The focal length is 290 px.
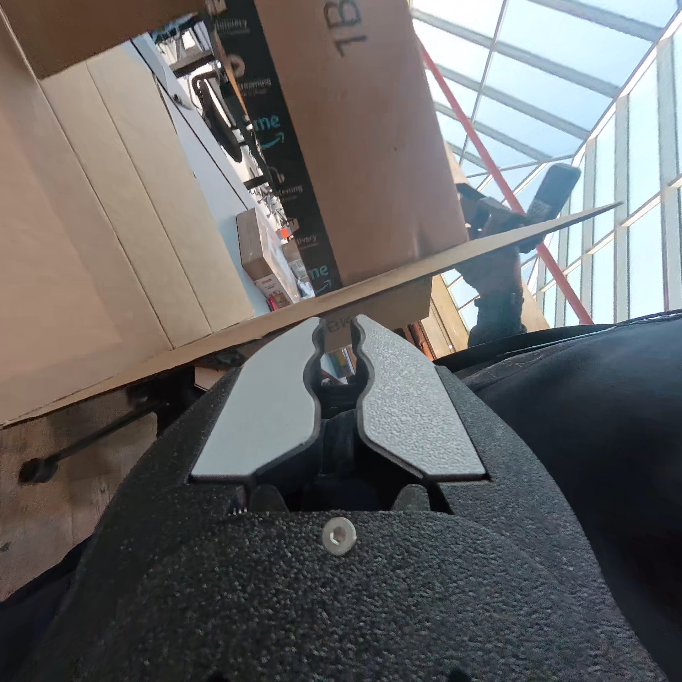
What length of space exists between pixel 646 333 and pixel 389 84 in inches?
13.13

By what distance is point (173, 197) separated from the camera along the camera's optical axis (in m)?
0.409

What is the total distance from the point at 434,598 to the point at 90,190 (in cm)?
38.1

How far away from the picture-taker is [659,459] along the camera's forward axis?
19.0 centimetres

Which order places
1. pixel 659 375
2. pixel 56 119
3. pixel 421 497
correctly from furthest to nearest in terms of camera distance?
pixel 56 119
pixel 659 375
pixel 421 497

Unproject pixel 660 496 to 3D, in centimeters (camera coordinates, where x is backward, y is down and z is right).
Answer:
(-17.8, 9.6, 19.8)

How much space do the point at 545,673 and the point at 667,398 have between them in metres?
0.279

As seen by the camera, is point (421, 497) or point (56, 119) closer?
point (421, 497)

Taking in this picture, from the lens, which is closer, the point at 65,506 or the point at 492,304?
the point at 492,304

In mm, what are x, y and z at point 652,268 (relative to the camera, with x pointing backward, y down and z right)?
(-3672, -928, 3995)

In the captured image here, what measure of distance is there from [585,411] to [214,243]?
1.862 feet

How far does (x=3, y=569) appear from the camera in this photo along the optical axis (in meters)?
0.670

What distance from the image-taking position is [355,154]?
0.735 ft

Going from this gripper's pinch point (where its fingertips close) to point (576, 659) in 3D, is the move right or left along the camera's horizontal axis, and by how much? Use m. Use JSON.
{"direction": "right", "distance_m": 0.031}

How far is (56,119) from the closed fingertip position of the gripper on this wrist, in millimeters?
344

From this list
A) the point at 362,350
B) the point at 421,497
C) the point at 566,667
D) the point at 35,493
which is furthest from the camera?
the point at 35,493

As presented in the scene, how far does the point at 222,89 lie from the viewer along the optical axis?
192.5 centimetres

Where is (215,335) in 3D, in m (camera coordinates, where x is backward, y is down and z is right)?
(-0.210, -0.004, -0.092)

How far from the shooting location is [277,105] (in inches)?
8.30

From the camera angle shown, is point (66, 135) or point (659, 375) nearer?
point (659, 375)

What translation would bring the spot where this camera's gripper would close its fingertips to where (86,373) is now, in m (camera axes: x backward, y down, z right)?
(-0.062, 0.033, -0.183)

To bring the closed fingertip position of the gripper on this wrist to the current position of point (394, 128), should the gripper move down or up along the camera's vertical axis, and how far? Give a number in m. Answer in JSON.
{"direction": "up", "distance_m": 0.157}

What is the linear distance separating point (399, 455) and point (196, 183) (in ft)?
2.035

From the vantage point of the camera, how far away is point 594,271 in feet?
15.853

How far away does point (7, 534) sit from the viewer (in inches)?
27.39

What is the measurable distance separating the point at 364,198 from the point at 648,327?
329mm

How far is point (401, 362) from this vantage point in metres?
0.097
